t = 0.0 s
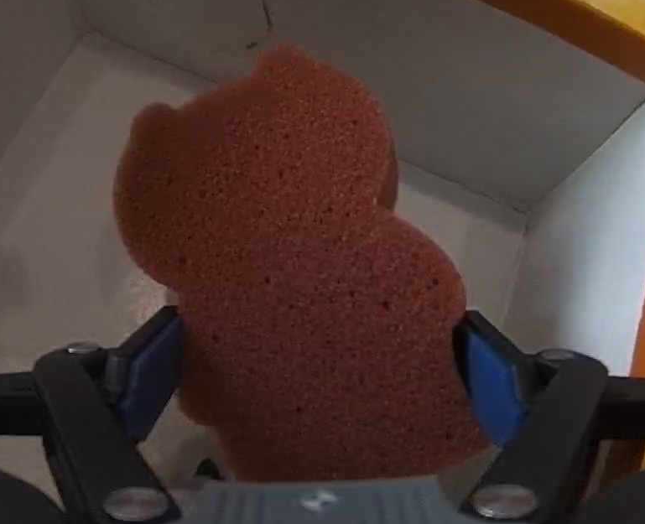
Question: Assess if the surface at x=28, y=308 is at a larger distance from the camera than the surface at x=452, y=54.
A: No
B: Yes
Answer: B: Yes

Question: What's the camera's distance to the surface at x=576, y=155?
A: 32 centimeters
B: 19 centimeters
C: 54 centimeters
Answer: B: 19 centimeters

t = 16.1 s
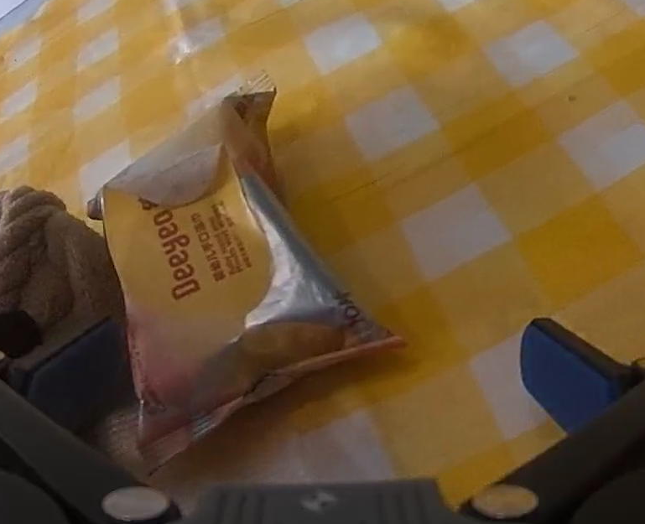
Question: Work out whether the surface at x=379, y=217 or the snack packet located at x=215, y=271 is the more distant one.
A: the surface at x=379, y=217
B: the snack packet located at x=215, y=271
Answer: A: the surface at x=379, y=217

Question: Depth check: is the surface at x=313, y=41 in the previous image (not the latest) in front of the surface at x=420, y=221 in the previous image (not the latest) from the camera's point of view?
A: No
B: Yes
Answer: B: Yes

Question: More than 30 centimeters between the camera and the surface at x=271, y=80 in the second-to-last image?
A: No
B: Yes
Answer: A: No

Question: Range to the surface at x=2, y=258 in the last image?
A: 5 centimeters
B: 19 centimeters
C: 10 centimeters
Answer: B: 19 centimeters

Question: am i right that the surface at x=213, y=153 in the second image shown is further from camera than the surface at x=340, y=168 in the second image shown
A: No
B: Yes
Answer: A: No

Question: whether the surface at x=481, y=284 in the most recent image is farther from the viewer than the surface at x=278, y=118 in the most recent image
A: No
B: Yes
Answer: A: No

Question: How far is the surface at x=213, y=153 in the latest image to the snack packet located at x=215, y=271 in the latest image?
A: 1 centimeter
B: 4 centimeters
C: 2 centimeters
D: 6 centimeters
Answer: B: 4 centimeters

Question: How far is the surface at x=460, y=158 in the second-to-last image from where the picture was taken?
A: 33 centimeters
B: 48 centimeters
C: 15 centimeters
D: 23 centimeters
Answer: D: 23 centimeters

